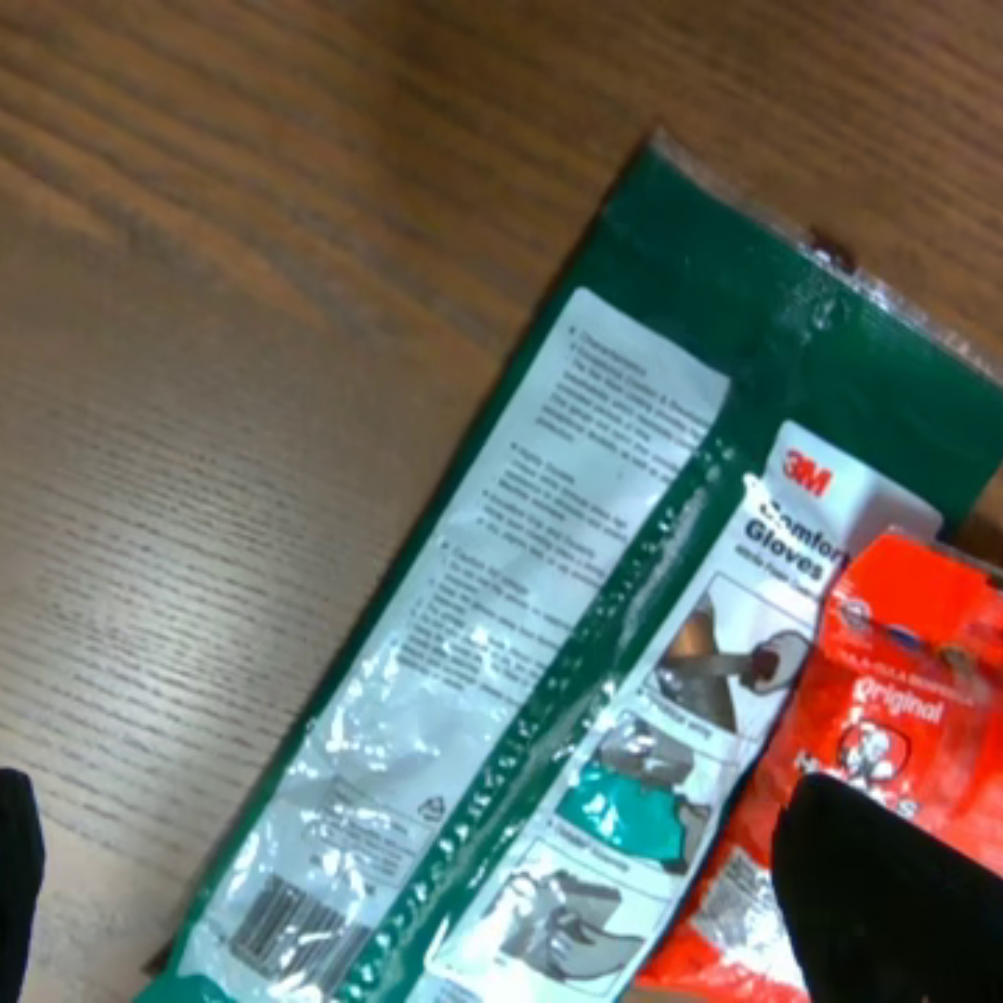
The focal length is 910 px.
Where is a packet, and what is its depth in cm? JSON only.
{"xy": [734, 419], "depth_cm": 25.1}
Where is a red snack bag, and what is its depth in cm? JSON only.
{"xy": [982, 706], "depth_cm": 25.0}
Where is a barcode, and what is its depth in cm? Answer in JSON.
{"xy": [293, 943], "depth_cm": 27.9}
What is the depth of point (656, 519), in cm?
25.3
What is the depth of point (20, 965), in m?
0.09
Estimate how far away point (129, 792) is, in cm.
28.0
